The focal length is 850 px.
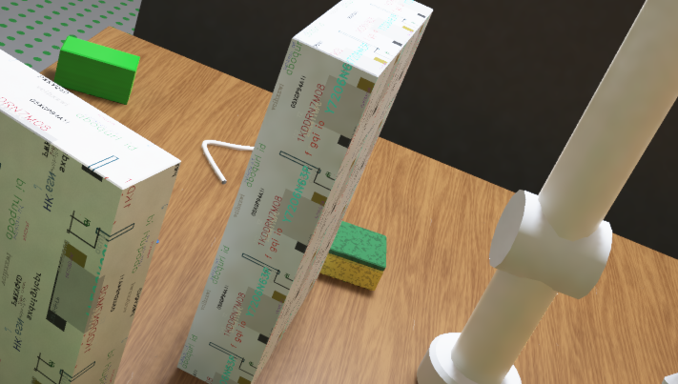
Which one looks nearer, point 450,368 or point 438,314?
point 450,368

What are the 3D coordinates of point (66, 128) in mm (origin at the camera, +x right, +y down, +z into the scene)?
(-154, -36, 478)

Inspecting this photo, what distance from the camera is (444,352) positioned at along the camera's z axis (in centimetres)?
70.6

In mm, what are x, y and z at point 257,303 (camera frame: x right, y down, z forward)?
(-56, 77, 587)

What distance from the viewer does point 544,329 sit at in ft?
2.809

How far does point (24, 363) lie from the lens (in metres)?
0.531

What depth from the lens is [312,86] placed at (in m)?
0.511

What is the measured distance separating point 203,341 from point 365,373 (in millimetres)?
155

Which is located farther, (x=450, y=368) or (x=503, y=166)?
(x=503, y=166)

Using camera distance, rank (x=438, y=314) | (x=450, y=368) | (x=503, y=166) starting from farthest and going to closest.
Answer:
(x=503, y=166) → (x=438, y=314) → (x=450, y=368)

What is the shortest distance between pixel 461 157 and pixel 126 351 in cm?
72.7

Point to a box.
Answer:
(300, 180)

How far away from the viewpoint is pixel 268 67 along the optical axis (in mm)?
1239

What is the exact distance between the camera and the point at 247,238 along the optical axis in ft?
1.863

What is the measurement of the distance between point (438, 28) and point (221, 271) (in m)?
0.684

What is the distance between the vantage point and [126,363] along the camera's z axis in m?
0.618

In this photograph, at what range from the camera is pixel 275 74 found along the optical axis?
4.075 ft

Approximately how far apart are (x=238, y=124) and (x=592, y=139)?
50.0 cm

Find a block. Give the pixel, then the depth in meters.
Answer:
[96, 70], 0.912 meters
